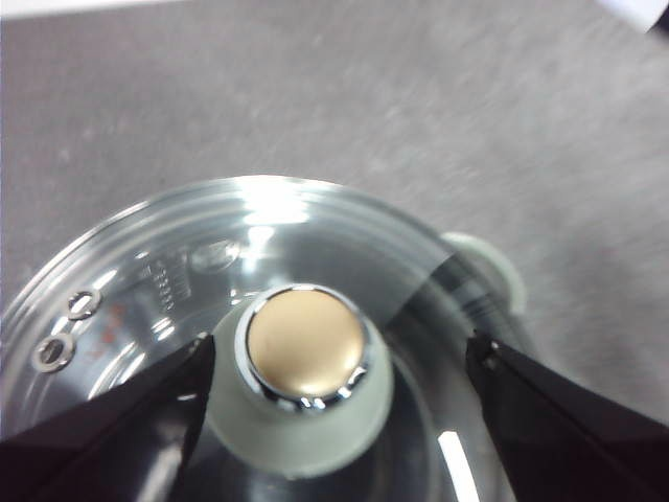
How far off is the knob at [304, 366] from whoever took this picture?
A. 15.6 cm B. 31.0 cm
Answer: A
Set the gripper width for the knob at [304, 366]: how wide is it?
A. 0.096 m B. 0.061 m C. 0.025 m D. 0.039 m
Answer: D
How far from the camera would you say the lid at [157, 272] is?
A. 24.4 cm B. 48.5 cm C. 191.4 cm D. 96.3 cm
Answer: A
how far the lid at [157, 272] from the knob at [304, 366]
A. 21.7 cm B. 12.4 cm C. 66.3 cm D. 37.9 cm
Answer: B
